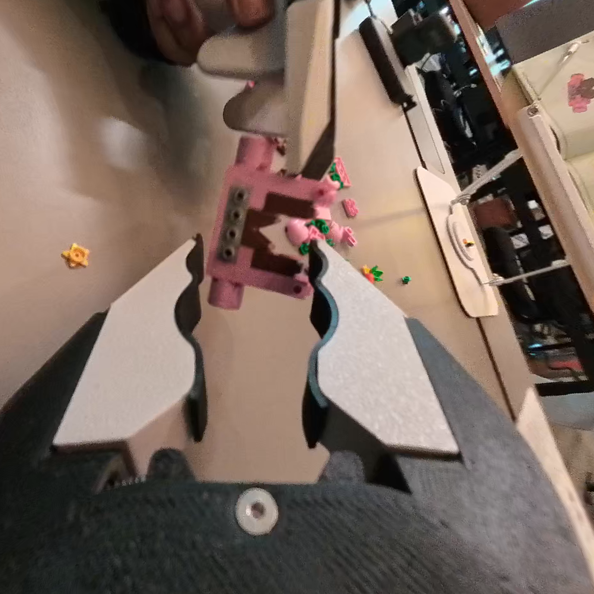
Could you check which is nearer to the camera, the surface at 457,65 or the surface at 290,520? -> The surface at 290,520, it seems.
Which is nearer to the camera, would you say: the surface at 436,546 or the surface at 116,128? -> The surface at 436,546.
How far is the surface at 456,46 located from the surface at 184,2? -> Around 219.1 centimeters.
